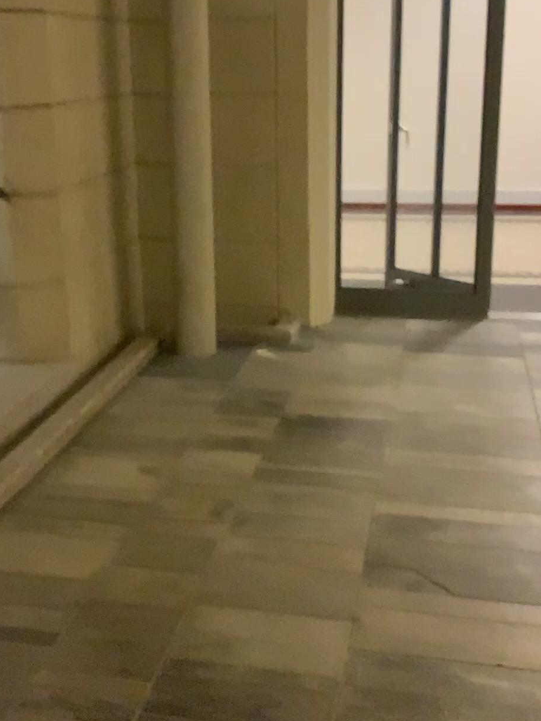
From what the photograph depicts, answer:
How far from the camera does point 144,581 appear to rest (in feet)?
9.24

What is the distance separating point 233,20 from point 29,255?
1.68 meters

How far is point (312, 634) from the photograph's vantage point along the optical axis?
2570 millimetres

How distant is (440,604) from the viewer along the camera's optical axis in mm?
2713

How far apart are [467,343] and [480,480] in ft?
5.36

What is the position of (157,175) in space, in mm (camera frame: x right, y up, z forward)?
(-565, 929, 4702)

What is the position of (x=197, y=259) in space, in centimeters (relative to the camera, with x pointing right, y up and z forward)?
(-36, 50, 469)

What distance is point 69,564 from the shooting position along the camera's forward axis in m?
2.91

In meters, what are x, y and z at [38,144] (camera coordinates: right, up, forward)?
(-1.04, 0.97, 4.17)

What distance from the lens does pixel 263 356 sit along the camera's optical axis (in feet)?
15.8

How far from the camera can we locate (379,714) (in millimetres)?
2271

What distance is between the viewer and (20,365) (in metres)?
4.41

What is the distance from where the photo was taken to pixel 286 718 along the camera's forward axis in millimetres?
2259

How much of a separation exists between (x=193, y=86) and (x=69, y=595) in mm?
2631

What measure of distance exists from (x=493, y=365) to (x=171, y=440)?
171 cm

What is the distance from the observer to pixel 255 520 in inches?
125

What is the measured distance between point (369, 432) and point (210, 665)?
1623mm
